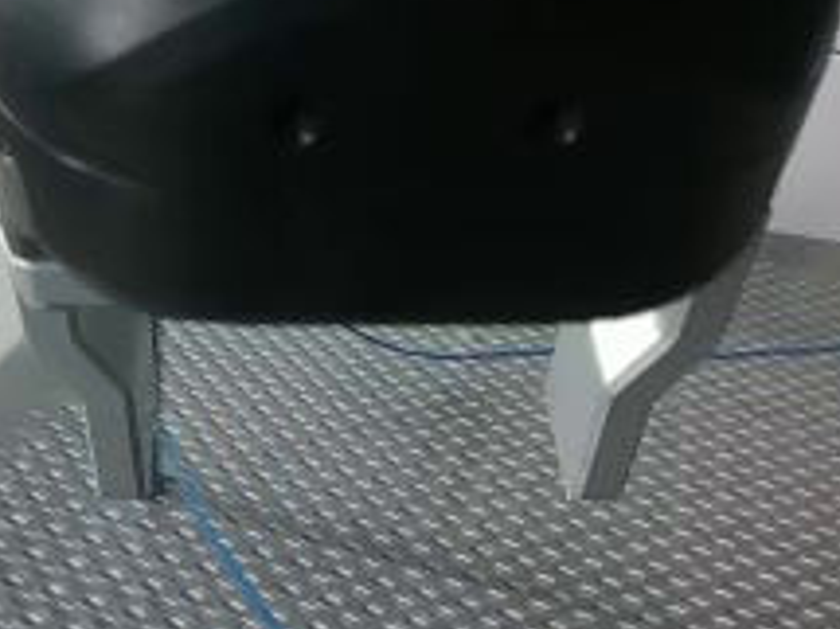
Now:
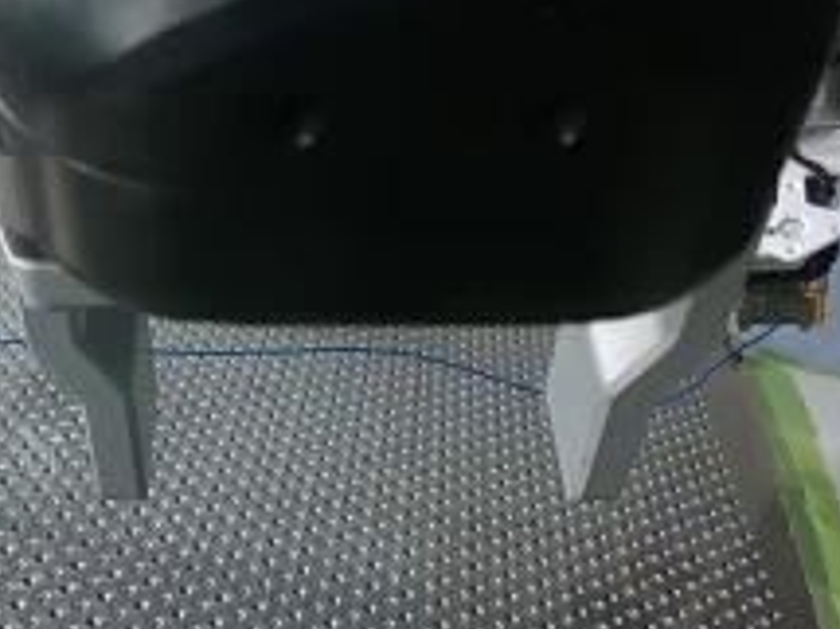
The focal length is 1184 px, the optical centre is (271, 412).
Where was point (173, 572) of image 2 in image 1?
out of view
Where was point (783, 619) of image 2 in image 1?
out of view
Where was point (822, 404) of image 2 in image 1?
out of view
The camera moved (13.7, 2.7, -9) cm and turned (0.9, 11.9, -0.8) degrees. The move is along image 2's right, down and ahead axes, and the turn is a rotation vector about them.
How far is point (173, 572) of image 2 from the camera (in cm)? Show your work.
Same point in image 1: out of view, so can't triangulate
Estimated depth ≈ 64.8 cm
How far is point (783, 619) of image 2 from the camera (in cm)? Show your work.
Same point in image 1: out of view, so can't triangulate
Estimated depth ≈ 71.2 cm
